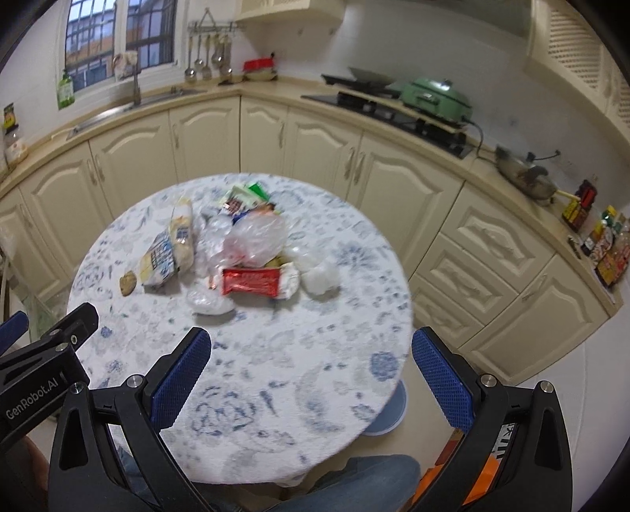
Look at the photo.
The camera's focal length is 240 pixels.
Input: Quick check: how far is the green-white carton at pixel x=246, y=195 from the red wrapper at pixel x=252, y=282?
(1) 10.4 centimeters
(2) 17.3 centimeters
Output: 2
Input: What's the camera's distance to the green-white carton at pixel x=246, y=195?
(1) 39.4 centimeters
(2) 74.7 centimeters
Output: 1
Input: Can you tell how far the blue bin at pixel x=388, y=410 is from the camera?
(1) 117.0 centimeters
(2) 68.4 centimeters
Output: 2
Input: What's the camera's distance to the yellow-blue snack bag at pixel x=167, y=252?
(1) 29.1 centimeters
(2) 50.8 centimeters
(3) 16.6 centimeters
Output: 1
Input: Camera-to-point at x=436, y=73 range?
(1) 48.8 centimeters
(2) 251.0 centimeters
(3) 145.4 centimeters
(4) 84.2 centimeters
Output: 4
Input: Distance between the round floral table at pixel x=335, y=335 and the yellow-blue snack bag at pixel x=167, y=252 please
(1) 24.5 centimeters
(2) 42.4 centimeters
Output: 1
